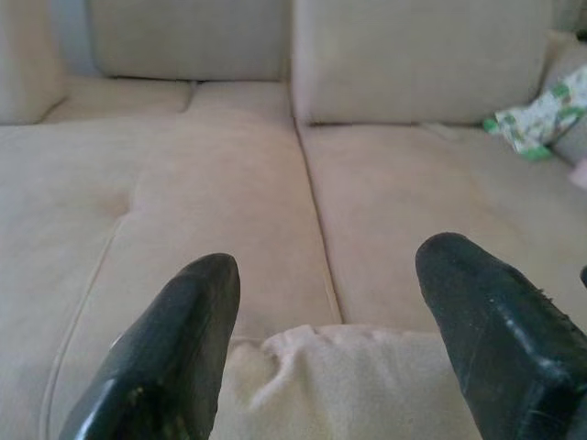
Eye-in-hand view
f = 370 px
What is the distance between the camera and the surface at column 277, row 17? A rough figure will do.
approximately 101 cm
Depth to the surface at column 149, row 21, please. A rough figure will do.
approximately 97 cm
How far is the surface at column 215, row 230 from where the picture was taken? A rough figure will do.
approximately 52 cm
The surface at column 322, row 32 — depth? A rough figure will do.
approximately 81 cm
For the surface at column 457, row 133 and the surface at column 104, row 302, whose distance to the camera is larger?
the surface at column 457, row 133
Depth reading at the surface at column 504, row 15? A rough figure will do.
approximately 82 cm
